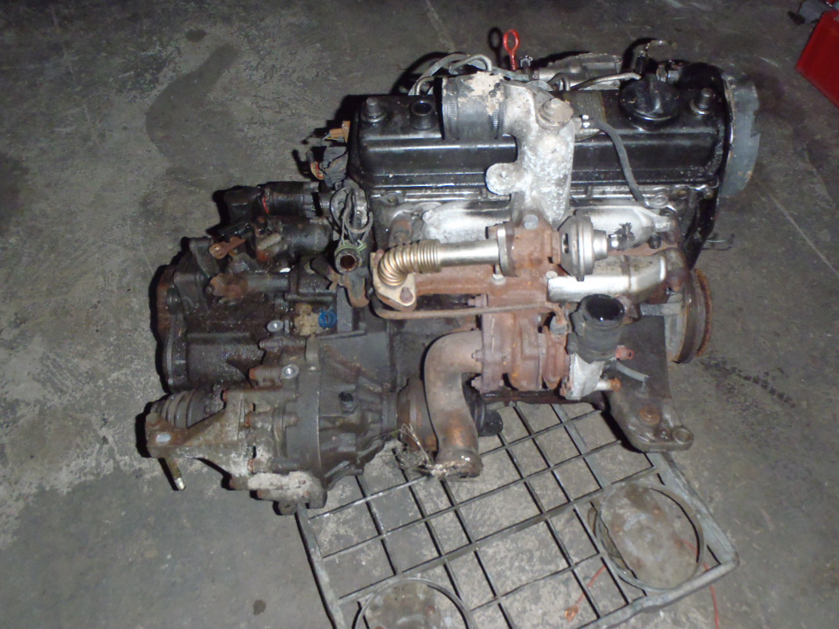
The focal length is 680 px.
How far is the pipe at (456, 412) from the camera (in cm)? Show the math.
Edges: (453, 333), (452, 475)
Physical span ≈ 19.0 cm
Span in the image = √((453 - 452)² + (475 - 333)²) = 142 px
Distance = focal length · physical span / span in the image = 680 · 19.0 / 142 = 91.0 cm
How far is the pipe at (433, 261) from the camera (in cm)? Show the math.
Edges: (377, 271), (498, 243)
Physical span ≈ 14.3 cm
Span in the image = √((498 - 377)² + (271 - 243)²) = 124 px
Distance = focal length · physical span / span in the image = 680 · 14.3 / 124 = 78.4 cm
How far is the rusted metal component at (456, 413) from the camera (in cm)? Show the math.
Edges: (452, 333), (452, 475)
Physical span ≈ 19.0 cm
Span in the image = 475 - 333 = 142 px
Distance = focal length · physical span / span in the image = 680 · 19.0 / 142 = 91.0 cm
